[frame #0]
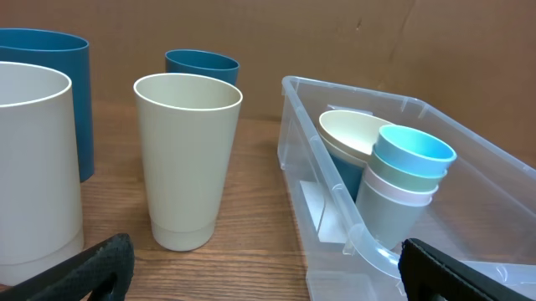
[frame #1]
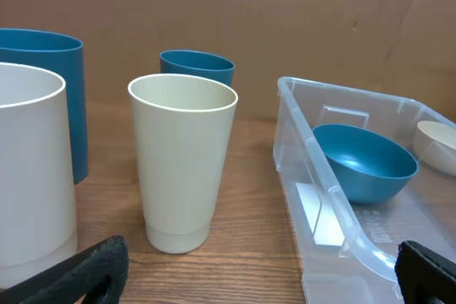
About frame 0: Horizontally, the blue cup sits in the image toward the left.
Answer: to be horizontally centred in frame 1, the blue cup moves right.
